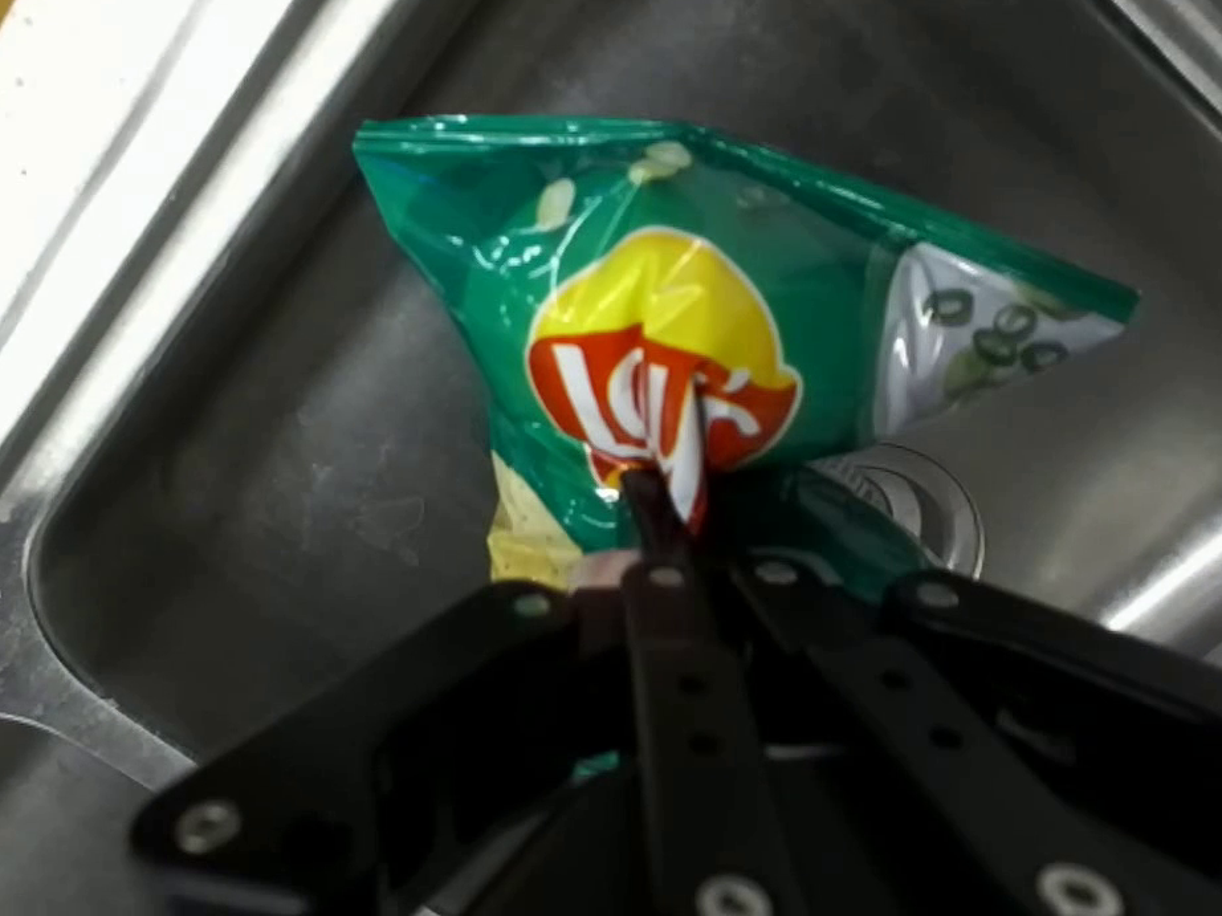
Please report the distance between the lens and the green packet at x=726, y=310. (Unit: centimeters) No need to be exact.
14 centimeters.

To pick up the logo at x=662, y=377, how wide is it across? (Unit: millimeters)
35 millimeters.

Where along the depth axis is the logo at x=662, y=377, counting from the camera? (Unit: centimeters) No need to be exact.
14 centimeters.

